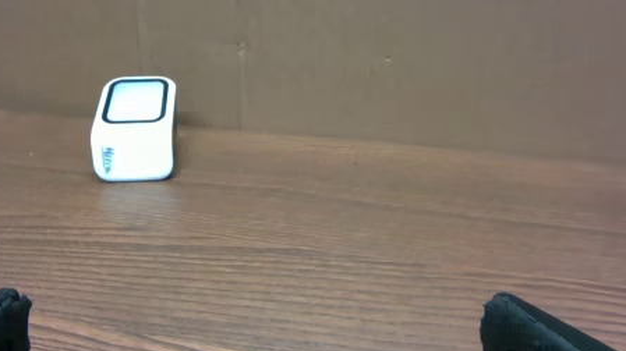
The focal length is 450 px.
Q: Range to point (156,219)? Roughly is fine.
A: 44 cm
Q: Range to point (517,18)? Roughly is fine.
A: 54 cm
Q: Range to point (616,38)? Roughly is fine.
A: 54 cm
